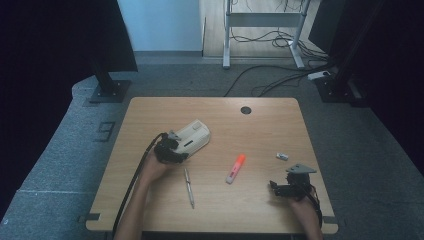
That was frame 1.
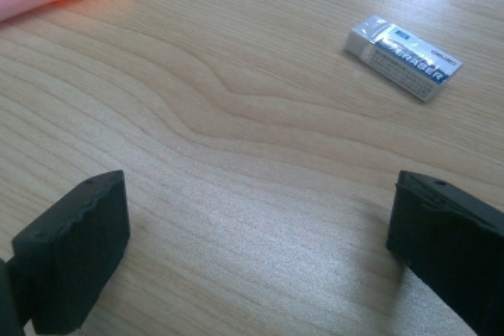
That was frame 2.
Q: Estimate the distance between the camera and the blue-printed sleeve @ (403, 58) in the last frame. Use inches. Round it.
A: 5 inches
